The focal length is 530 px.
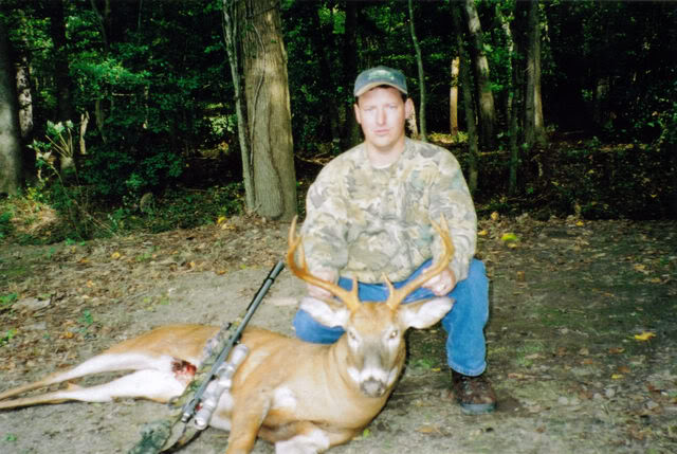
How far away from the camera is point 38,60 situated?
14016 mm

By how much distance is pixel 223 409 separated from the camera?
322cm

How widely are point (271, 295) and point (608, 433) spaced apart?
3267 millimetres

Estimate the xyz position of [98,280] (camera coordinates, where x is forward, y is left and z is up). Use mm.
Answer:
(5777, 2604, -586)

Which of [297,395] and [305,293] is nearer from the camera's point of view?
[297,395]

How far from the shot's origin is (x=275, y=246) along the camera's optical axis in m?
6.58

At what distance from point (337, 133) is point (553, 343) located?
10.8 m

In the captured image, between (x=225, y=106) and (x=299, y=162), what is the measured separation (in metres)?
2.59

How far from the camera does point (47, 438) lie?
3.21 meters

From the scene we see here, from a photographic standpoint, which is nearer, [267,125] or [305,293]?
[305,293]

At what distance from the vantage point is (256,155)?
7367 millimetres

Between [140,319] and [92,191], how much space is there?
6999mm

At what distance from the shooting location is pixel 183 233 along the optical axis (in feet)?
23.7

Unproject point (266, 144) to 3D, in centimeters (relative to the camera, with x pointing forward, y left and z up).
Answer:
(729, 99, 113)

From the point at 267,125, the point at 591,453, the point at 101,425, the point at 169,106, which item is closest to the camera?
the point at 591,453

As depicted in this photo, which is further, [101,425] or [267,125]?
[267,125]

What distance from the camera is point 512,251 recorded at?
6.34m

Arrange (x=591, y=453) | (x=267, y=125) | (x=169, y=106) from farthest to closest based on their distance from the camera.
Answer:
(x=169, y=106)
(x=267, y=125)
(x=591, y=453)

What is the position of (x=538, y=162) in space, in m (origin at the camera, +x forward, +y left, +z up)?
(9.09, -3.43, 1.10)

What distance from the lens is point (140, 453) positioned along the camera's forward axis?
2.77 m

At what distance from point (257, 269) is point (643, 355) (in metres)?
3.82

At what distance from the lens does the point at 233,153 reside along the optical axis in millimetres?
13461

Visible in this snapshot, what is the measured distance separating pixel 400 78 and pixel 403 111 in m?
0.21
